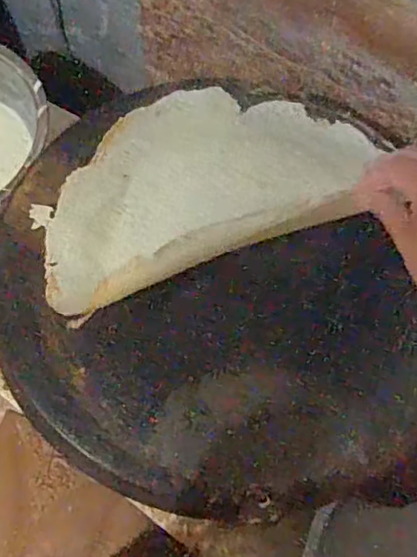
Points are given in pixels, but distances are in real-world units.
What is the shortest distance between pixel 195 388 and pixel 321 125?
384mm

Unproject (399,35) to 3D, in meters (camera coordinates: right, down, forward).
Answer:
(0.238, -0.309, 0.732)

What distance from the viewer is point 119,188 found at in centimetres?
68.3

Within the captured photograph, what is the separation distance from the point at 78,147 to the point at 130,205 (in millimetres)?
104

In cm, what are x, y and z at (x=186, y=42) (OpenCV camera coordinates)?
(-4.2, -40.6, 95.4)

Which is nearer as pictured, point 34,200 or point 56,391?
point 56,391

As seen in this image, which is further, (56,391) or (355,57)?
(355,57)

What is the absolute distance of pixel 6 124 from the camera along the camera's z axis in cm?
101.5

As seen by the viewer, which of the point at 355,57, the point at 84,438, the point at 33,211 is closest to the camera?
the point at 84,438

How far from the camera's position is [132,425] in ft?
1.941

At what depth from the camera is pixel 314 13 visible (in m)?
0.781

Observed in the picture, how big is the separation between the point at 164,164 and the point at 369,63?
0.330m

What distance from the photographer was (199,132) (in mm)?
709

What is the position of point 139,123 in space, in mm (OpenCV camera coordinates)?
(-90, -196, 700)

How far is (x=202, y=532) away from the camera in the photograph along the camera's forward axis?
2.677ft

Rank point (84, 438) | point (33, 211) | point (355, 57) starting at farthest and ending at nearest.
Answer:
point (355, 57) > point (33, 211) > point (84, 438)

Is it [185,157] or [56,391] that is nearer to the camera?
[56,391]

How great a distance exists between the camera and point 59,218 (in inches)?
26.21

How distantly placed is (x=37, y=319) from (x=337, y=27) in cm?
55.9

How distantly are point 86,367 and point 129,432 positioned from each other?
8.2 centimetres

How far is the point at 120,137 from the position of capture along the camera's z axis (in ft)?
2.281

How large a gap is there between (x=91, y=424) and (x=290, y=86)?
61.0 centimetres

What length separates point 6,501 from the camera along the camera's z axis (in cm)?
134.9
